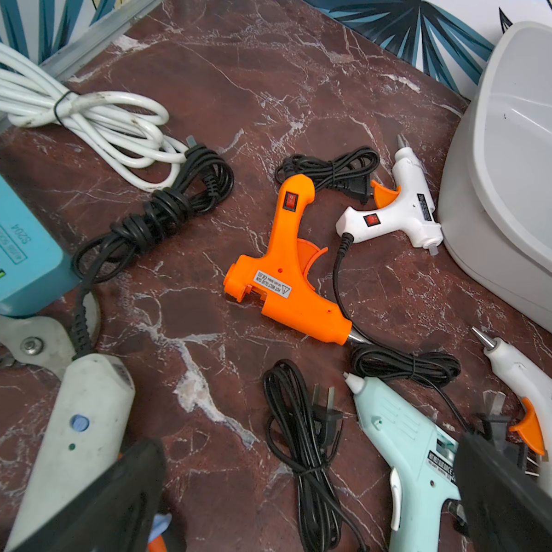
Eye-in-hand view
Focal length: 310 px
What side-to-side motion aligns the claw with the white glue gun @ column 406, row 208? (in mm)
Right 93 mm.
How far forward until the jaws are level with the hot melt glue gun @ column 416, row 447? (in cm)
8 cm.
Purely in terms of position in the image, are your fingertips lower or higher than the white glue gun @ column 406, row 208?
Lower.
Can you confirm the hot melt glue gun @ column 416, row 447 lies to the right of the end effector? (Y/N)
Y.
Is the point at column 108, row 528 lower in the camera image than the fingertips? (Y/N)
Y.
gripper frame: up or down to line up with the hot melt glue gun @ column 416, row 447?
Down.
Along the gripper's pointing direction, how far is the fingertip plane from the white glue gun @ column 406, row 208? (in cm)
23 cm.
